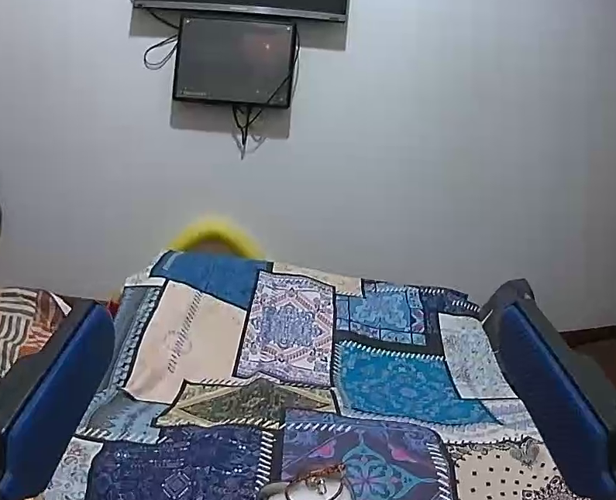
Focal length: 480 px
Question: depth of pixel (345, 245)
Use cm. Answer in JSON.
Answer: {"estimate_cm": 177}

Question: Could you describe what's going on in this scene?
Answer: A surface covered in a patchwork-patterned cloth, mostly blues with cream and purple, stretches out in front of a plain pale wall. Dark screen-like panels with dangling cables are mounted on the wall, and a blurry yellow curved shape shows behind the far edge of the cloth. Two blue and black gripper fingers reach in from the left and right sides.

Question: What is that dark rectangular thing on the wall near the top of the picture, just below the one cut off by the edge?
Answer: It looks like a black-framed screen or flat panel mounted on the wall, with cables hanging from it.

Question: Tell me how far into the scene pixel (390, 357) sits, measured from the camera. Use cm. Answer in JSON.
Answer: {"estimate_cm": 91}

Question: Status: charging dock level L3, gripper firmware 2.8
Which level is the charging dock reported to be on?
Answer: Level L3

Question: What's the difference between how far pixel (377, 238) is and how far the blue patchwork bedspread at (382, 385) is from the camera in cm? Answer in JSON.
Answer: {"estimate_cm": 95}

